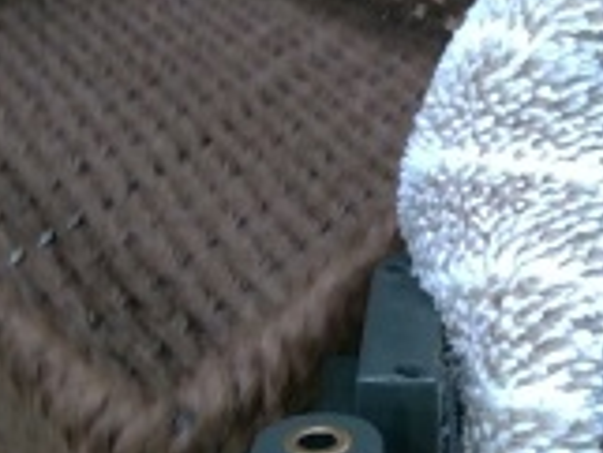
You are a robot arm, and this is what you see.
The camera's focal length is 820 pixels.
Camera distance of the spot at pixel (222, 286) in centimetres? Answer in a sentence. The spot at pixel (222, 286) sits about 26.1 centimeters away.
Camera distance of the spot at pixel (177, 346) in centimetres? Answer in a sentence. The spot at pixel (177, 346) sits about 24.7 centimeters away.
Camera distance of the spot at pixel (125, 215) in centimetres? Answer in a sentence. The spot at pixel (125, 215) sits about 29.3 centimeters away.
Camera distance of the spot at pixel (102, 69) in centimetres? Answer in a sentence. The spot at pixel (102, 69) sits about 36.4 centimeters away.
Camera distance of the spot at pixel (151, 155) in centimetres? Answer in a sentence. The spot at pixel (151, 155) sits about 31.6 centimeters away.
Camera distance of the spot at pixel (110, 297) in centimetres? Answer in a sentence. The spot at pixel (110, 297) sits about 26.5 centimeters away.
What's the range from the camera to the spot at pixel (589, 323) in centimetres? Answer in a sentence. It's 8.3 centimeters away.
